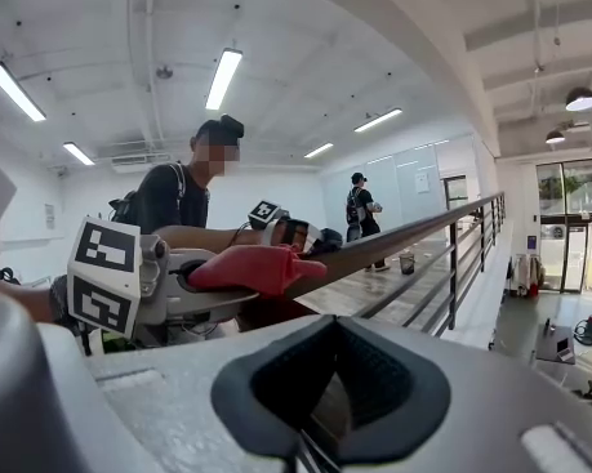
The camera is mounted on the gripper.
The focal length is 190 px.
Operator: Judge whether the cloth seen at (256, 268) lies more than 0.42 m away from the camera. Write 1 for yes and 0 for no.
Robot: 0
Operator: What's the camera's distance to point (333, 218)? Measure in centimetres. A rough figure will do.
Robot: 639 cm
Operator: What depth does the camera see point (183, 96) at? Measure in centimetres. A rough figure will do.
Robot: 297 cm
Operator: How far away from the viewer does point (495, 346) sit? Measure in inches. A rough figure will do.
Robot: 105 in
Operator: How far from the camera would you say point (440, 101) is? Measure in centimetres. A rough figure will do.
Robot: 295 cm
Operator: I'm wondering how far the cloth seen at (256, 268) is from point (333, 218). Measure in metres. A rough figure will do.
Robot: 6.35 m
